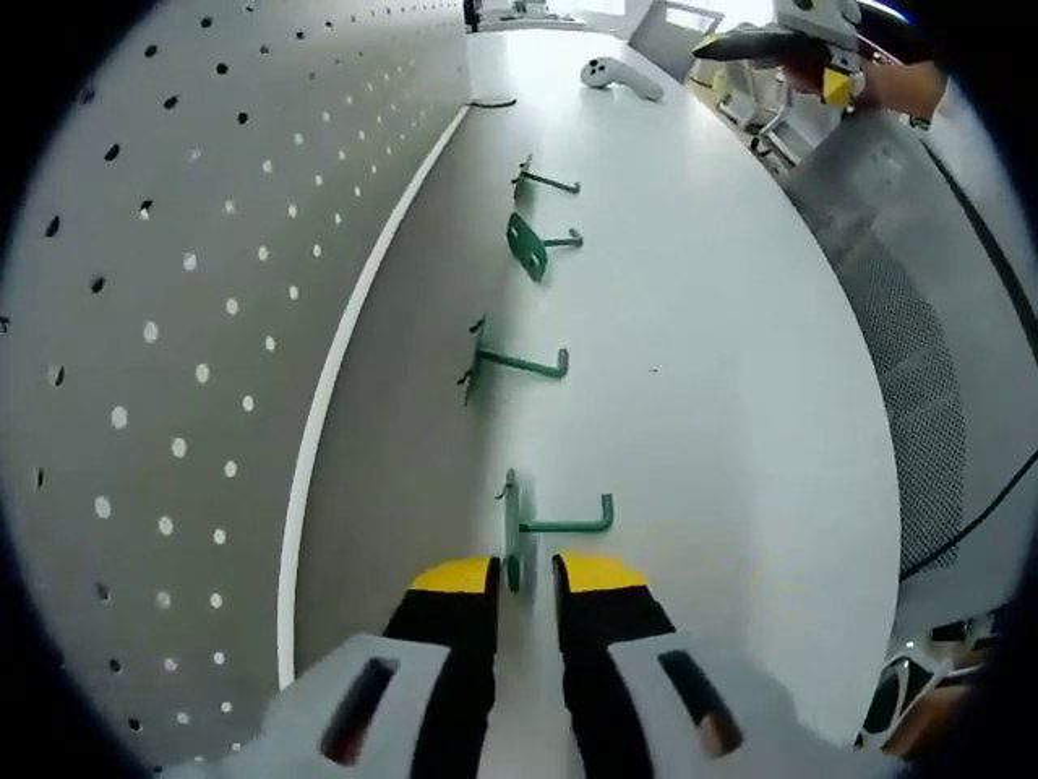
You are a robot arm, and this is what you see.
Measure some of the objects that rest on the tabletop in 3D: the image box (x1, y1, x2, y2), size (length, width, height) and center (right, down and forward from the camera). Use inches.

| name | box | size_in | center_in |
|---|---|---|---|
| green metal hook | [506, 213, 584, 282] | [1.7, 1.5, 0.8] | [0.7, -3.2, 7.0] |

